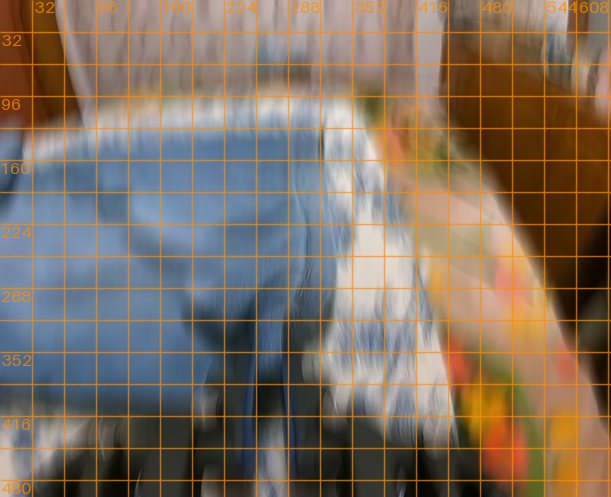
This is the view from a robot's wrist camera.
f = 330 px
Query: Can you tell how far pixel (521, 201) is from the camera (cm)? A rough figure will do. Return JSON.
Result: {"value_cm": 113}
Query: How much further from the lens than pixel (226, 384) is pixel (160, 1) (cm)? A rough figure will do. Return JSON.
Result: {"value_cm": 136}
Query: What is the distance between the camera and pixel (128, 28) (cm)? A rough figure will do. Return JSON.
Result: {"value_cm": 154}
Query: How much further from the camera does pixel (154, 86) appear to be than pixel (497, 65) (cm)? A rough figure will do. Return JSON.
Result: {"value_cm": 70}
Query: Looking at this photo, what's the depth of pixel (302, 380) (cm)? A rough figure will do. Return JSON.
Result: {"value_cm": 10}
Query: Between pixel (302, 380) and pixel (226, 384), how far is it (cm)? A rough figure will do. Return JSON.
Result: {"value_cm": 2}
